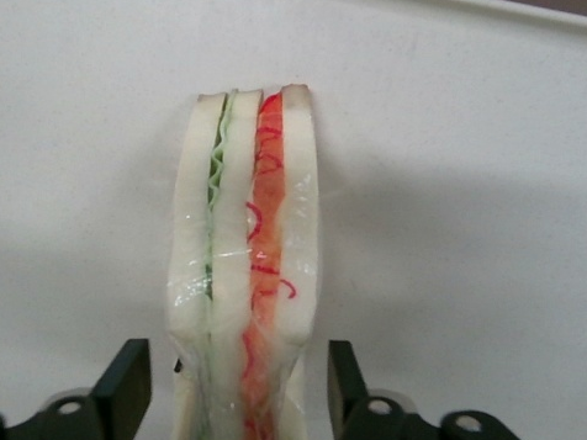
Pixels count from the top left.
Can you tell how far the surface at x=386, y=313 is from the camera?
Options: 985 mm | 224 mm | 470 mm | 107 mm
224 mm
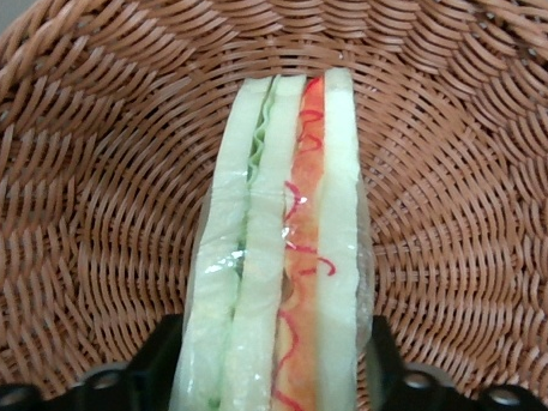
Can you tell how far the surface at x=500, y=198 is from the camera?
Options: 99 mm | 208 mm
208 mm
